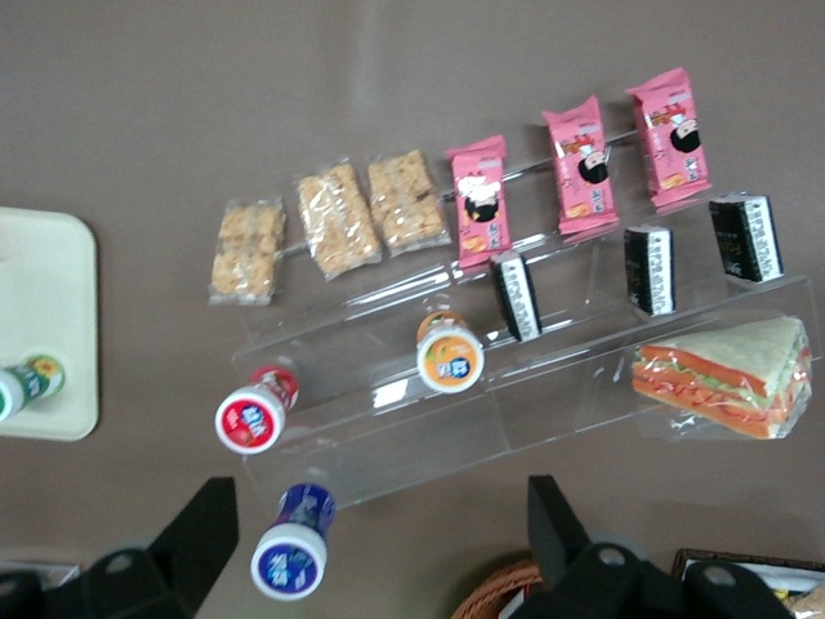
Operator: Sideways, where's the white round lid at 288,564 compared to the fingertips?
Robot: 8.9 centimeters left.
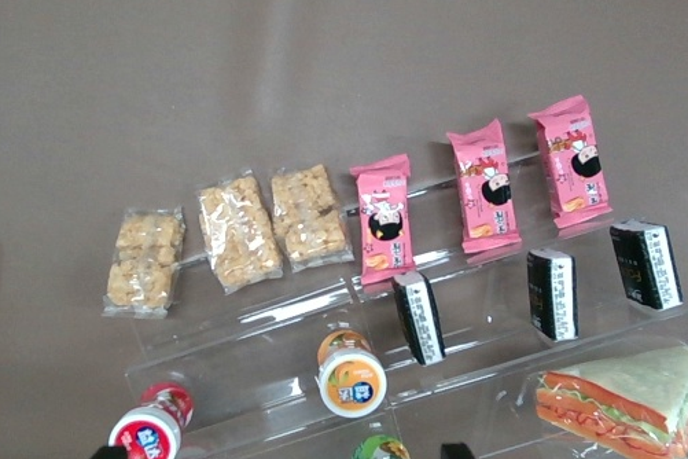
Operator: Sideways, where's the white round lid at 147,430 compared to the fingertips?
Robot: 13.3 centimeters left.
